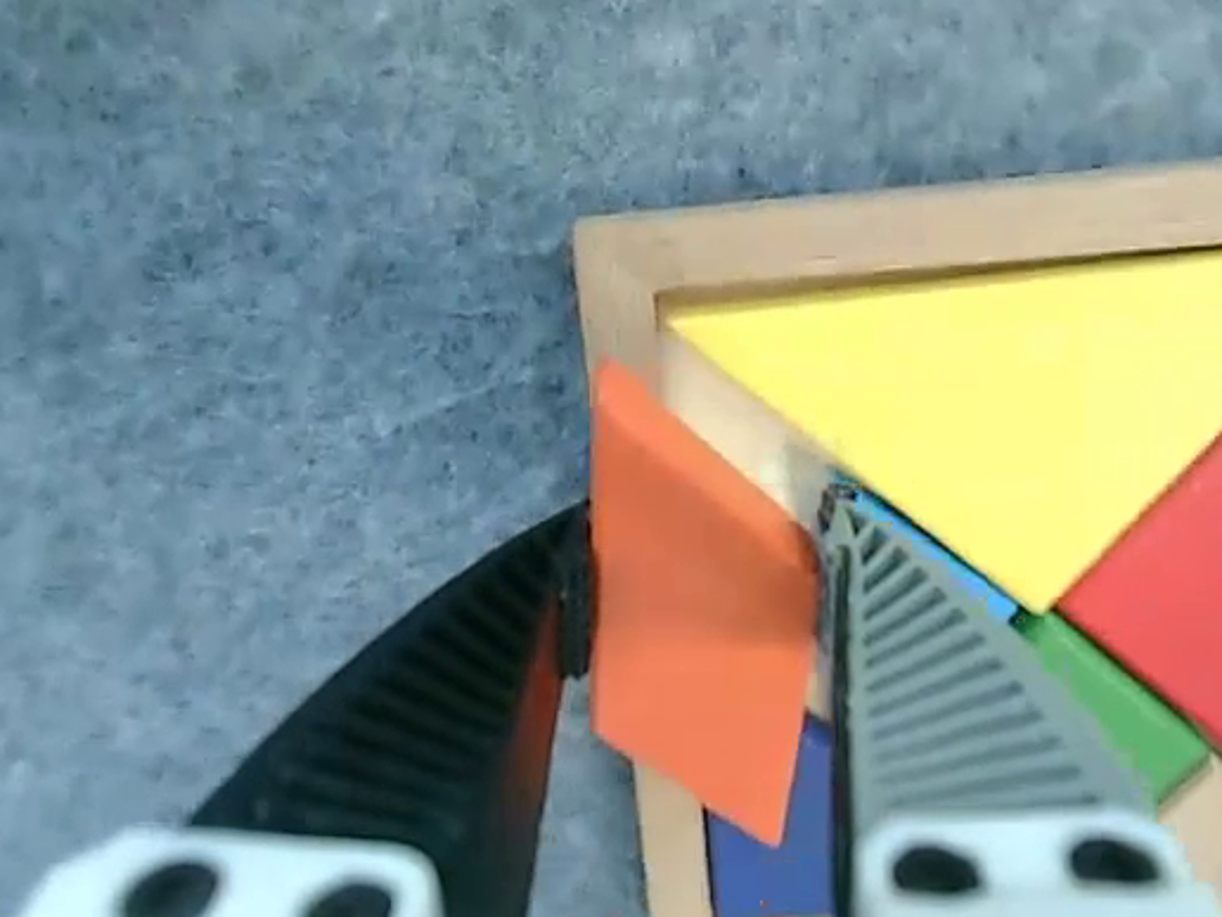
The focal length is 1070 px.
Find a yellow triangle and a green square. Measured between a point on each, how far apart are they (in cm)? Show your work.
Yellow triangle: pixel (1019, 406), depth ≈ 14.5 cm
Green square: pixel (1154, 738), depth ≈ 15.7 cm
Gap across the image ≈ 5.4 cm
Depth gap = 15.7 − 14.5 = 1.2 cm
Distance = √(gap across the image² + depth gap²) = √(5.4² + 1.2²) = 5.5 cm
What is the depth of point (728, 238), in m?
0.140
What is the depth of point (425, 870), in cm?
7.4
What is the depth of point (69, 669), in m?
0.166
